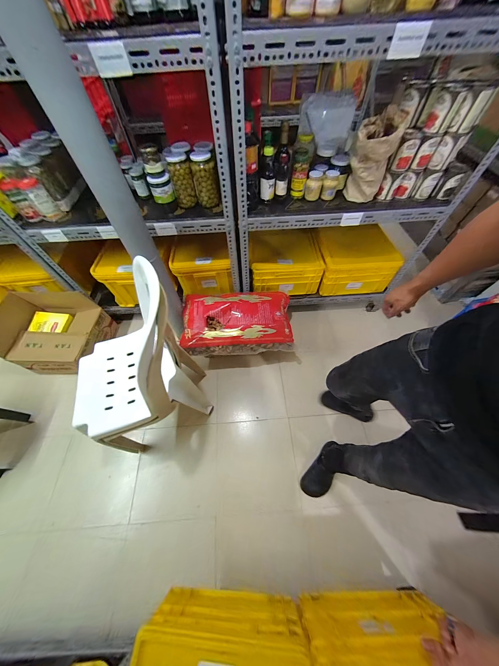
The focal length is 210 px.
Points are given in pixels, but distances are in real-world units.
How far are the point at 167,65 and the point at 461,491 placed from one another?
121.4 cm

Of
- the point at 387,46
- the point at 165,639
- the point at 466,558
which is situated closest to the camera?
the point at 165,639

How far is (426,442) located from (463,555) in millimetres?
1050

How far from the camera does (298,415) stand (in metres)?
1.176

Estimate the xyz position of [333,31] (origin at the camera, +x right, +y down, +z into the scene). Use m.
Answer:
(0.211, -0.756, 0.529)

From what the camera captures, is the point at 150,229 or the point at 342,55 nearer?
the point at 342,55

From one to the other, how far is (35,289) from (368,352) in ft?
5.919

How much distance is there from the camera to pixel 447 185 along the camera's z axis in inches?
34.70

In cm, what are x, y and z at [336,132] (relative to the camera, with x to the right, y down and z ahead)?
(38.5, -88.9, 93.4)

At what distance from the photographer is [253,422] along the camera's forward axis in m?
1.154

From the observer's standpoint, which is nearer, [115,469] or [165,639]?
[165,639]

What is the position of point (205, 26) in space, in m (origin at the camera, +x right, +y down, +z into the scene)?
(-0.107, -0.749, 0.515)

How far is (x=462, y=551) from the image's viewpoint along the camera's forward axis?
93.3 cm

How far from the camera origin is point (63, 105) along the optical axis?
21.32 inches

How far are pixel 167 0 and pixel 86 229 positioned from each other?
75.1 cm

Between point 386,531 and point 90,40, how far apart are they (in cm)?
193.3

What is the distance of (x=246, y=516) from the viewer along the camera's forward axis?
94.2 centimetres

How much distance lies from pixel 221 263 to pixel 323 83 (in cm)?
195.0

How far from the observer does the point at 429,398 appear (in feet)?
1.437

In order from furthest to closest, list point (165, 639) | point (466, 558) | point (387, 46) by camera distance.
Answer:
point (466, 558), point (387, 46), point (165, 639)

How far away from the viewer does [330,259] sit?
1204mm

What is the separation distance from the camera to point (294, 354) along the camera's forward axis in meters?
1.361
